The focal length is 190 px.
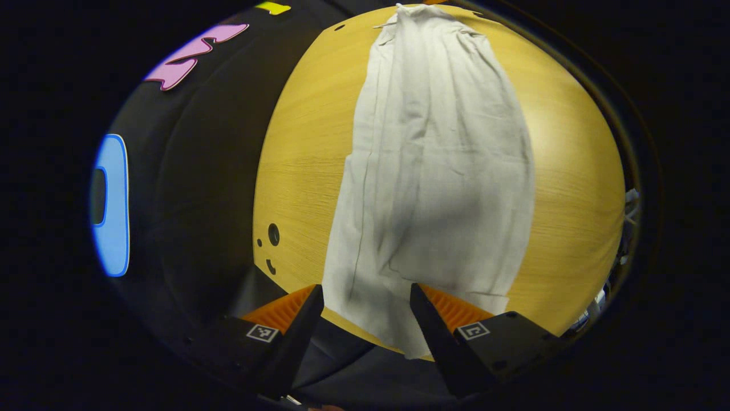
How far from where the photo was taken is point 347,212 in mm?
247

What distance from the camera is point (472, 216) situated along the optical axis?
0.153m

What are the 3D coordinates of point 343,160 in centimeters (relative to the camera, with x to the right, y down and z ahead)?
(-3.2, -8.2, 26.4)

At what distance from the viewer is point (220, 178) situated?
32.9cm

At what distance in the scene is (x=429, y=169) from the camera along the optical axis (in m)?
0.180

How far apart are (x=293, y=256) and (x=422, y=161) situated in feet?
0.962

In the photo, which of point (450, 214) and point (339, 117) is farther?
point (339, 117)

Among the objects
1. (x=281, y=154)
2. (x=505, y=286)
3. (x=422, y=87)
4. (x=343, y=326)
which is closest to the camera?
(x=505, y=286)

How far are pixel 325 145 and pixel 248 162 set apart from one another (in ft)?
0.894

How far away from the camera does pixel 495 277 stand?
0.131 metres

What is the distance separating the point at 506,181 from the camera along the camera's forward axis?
0.132 m

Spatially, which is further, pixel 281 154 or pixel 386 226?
pixel 281 154

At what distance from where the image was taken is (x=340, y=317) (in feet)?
0.819

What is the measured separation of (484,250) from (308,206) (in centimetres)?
27.1

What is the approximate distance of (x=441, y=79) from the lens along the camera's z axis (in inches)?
6.38

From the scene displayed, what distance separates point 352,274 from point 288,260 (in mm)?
173

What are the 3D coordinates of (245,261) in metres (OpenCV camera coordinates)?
(-0.340, 0.173, 0.420)

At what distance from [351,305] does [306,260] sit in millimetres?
122

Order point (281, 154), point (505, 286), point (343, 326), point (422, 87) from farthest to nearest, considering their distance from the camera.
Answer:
1. point (281, 154)
2. point (343, 326)
3. point (422, 87)
4. point (505, 286)

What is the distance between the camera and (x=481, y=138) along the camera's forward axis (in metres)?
0.144

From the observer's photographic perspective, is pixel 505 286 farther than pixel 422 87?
No

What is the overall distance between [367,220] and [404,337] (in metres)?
0.186

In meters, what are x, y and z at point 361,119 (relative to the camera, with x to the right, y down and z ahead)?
(-0.005, -0.144, 0.233)
